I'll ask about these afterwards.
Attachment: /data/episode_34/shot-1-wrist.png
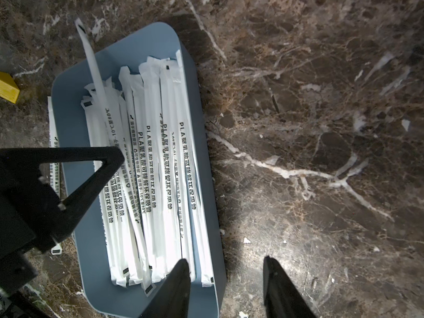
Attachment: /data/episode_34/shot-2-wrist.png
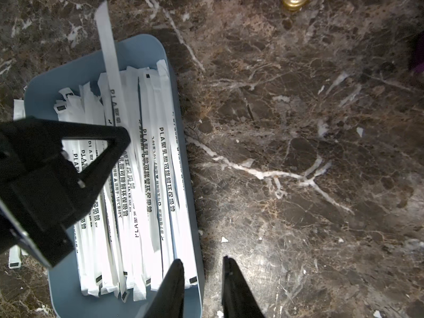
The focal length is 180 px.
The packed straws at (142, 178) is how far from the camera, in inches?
8.0 inches.
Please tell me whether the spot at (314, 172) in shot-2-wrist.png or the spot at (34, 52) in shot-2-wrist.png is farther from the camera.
The spot at (34, 52) in shot-2-wrist.png.
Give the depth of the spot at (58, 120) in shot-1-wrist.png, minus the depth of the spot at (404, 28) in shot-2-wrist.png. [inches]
2.6 inches.
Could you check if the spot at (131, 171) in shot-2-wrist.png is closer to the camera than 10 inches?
Yep.
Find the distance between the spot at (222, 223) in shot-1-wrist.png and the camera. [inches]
7.7 inches.
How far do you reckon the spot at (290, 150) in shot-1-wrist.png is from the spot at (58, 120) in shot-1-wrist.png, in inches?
10.7 inches.
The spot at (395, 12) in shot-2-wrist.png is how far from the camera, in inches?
6.7 inches.
